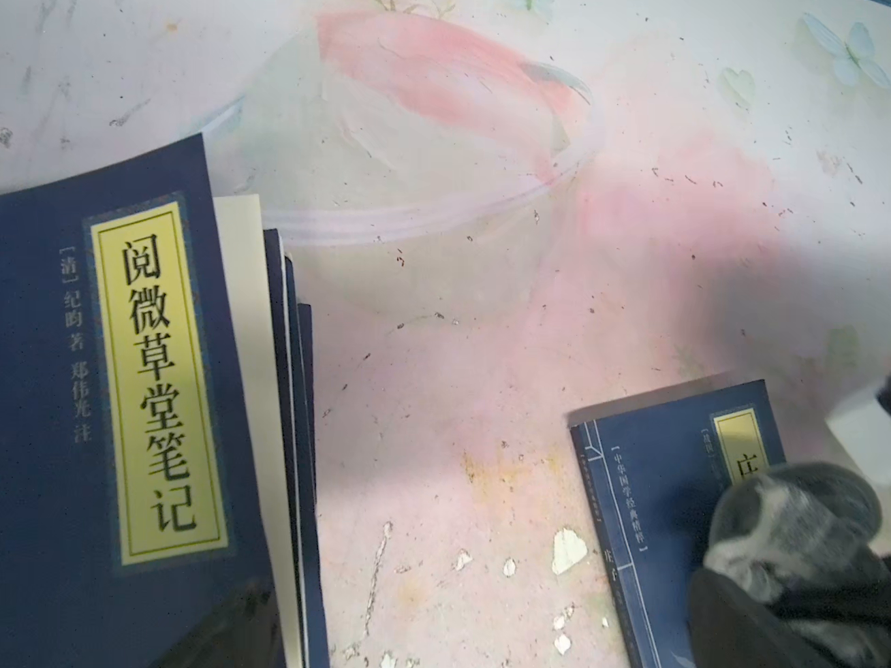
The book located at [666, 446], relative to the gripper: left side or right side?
right

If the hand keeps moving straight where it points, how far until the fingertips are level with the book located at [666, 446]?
124 millimetres

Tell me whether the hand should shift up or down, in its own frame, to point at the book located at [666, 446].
down

